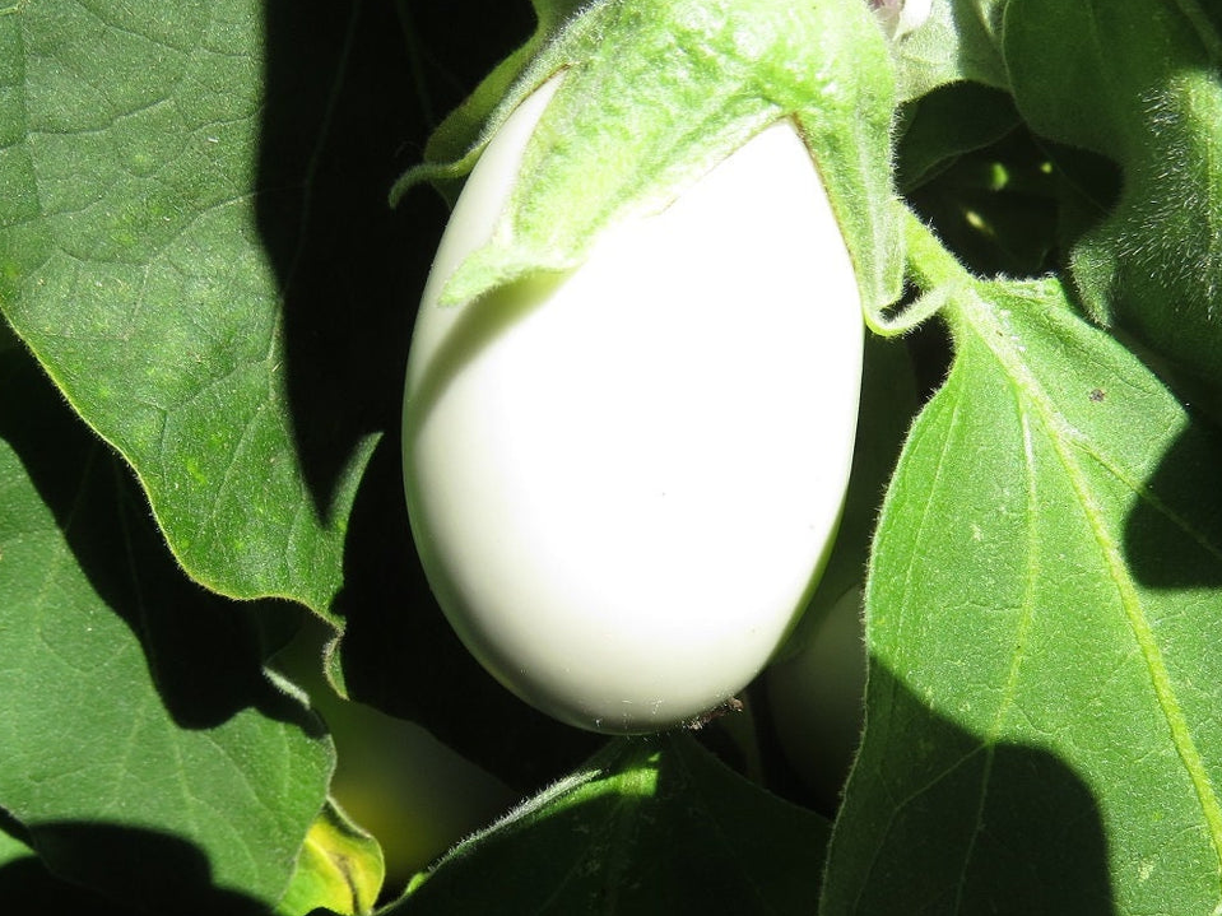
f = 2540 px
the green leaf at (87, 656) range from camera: 36.9 cm
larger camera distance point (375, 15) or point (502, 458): point (375, 15)
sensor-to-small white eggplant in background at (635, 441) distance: 26.7 cm
